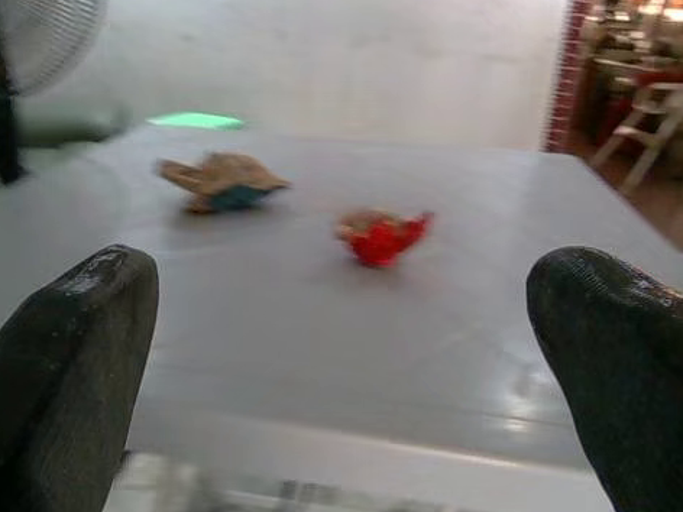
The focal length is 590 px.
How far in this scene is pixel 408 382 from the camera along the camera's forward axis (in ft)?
1.157

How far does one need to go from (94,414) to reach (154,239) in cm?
49.2

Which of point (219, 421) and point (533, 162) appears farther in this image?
point (533, 162)

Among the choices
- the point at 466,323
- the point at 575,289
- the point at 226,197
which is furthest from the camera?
the point at 226,197

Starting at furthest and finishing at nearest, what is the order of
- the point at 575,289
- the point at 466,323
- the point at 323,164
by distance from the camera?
the point at 323,164 > the point at 466,323 > the point at 575,289

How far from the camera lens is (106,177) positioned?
2.424ft

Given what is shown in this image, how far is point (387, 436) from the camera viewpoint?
0.999 ft

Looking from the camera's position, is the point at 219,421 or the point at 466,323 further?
the point at 466,323

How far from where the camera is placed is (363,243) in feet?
1.655

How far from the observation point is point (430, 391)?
1.137 ft

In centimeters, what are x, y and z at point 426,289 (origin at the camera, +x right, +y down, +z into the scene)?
(6.5, 2.7, 47.3)

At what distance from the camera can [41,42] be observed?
86.9cm

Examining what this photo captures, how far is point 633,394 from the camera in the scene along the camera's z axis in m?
0.078

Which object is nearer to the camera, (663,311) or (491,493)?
(663,311)

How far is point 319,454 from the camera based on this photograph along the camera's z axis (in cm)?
30.3

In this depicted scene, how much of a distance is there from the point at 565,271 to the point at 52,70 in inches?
38.24

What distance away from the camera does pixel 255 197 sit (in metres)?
0.641

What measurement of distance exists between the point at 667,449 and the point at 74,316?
72mm

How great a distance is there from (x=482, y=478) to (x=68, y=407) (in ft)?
0.871

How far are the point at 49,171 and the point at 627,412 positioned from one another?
788 mm

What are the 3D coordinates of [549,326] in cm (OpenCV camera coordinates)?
(3.4, 1.2, 10.1)

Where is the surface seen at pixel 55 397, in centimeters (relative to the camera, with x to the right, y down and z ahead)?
(-3.0, 1.5, 6.0)

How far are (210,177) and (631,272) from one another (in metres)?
0.588
